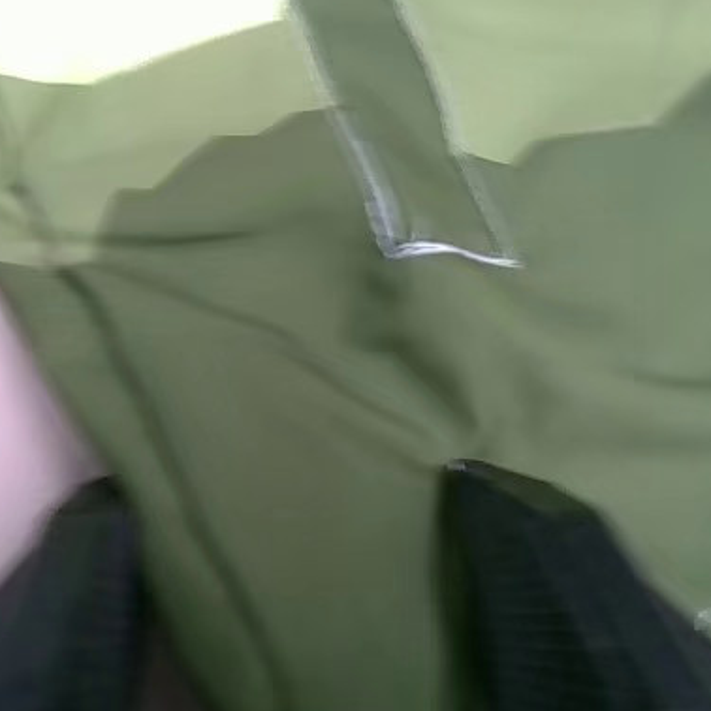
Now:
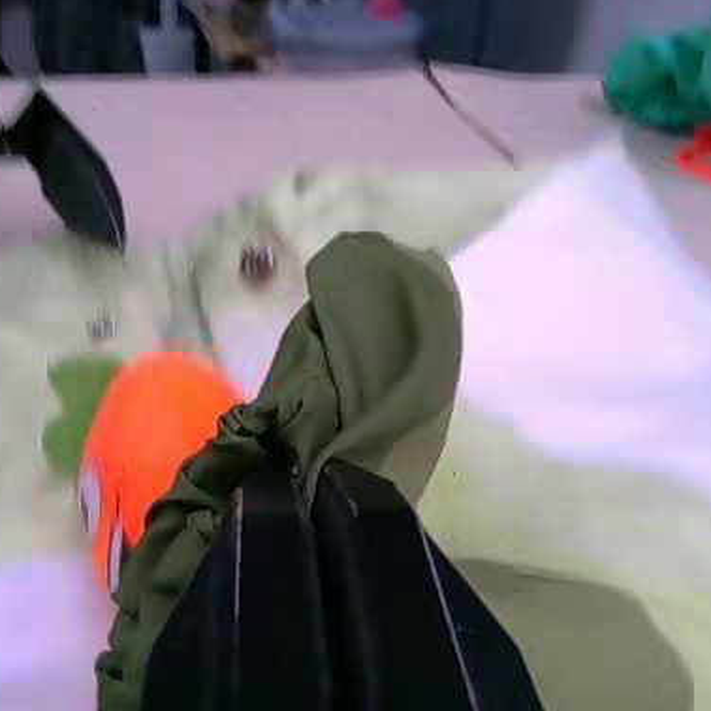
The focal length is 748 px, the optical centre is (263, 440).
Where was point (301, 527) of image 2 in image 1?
on the gripper
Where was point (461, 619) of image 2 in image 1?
on the gripper
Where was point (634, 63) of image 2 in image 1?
out of view
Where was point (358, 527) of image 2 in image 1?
on the gripper
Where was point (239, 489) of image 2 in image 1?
on the gripper
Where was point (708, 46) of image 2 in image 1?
out of view
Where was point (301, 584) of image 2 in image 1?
on the gripper
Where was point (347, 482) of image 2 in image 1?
on the gripper
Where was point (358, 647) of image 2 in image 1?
on the gripper
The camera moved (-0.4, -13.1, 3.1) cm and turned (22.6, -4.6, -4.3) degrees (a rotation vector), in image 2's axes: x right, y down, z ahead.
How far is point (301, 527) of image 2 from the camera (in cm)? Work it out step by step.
Same point in image 1: it moves with the camera, so can't triangulate
Depth by eye ≈ 7.7 cm
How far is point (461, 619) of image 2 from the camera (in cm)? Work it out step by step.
Same point in image 1: it moves with the camera, so can't triangulate
Depth by eye ≈ 6.7 cm
